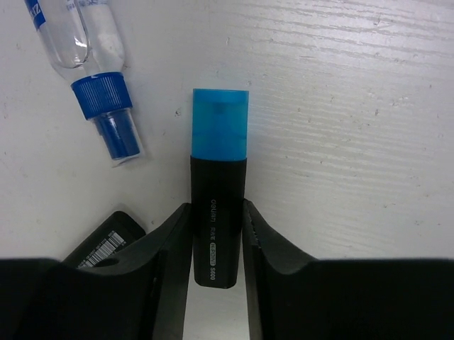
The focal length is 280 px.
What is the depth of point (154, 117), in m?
0.145
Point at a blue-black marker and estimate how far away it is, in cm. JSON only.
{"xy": [220, 120], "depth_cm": 12.1}
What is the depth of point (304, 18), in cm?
12.6
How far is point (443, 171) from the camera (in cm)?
13.6
